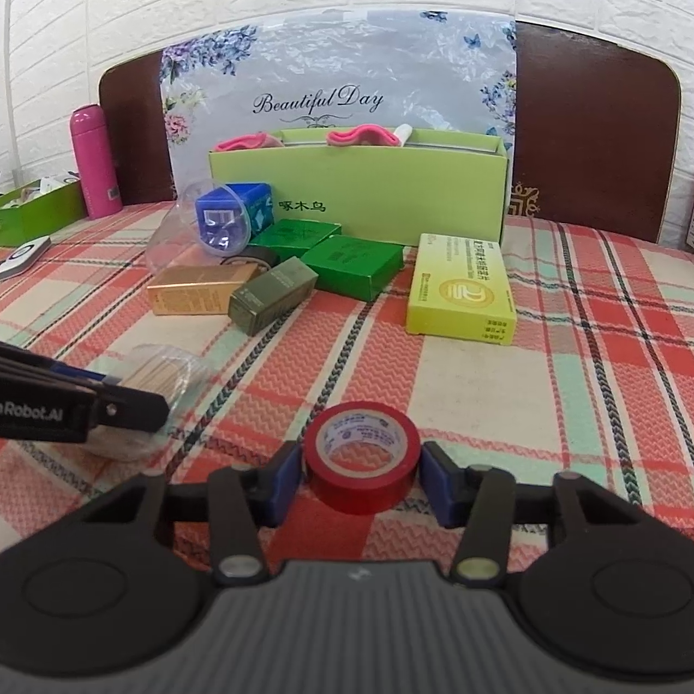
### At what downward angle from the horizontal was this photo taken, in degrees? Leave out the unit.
37

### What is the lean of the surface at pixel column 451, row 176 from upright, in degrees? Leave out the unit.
2

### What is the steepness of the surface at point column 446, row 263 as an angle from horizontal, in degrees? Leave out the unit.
1

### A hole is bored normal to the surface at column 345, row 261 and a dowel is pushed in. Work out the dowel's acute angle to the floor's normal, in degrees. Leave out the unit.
3

